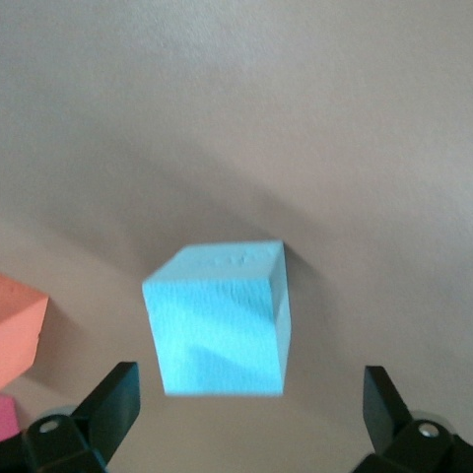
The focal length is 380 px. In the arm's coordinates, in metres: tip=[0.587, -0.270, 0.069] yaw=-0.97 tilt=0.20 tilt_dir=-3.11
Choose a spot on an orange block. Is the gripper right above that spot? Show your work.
Orange block: at (0, 310)
Going straight down, the gripper lands at: (256, 369)
Gap right in the picture ≈ -0.158 m
Gap up in the picture ≈ 0.009 m
Picture right, in the arm's axes = (cos(yaw), sin(yaw)) = (cos(-0.97), sin(-0.97)) = (0.565, -0.825)
Picture up, in the arm's axes = (-sin(yaw), cos(yaw)) = (0.825, 0.565)
Move = gap right × picture right + gap up × picture up = -0.158 × (0.565, -0.825) + 0.009 × (0.825, 0.565) = (-0.082, 0.135) m
Target = tip + move = (0.587, -0.270) + (-0.082, 0.135) = (0.505, -0.135) m
Distance to move = √((-0.082)² + 0.135²) = 0.158 m
Lined up (within 0.02 m)? 0.158 ≥ 0.02, so no
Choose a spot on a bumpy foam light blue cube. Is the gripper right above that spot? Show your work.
Bumpy foam light blue cube: at (217, 301)
Going straight down, the gripper lands at: (256, 369)
Gap right in the picture ≈ -0.016 m
Gap up in the picture ≈ 0.034 m
Picture right, in the arm's axes = (cos(yaw), sin(yaw)) = (cos(-0.97), sin(-0.97)) = (0.565, -0.825)
Picture up, in the arm's axes = (-sin(yaw), cos(yaw)) = (0.825, 0.565)
Move = gap right × picture right + gap up × picture up = -0.016 × (0.565, -0.825) + 0.034 × (0.825, 0.565) = (0.019, 0.032) m
Target = tip + move = (0.587, -0.270) + (0.019, 0.032) = (0.606, -0.238) m
Distance to move = √(0.019² + 0.032²) = 0.037 m
Lined up (within 0.02 m)? 0.037 ≥ 0.02, so no
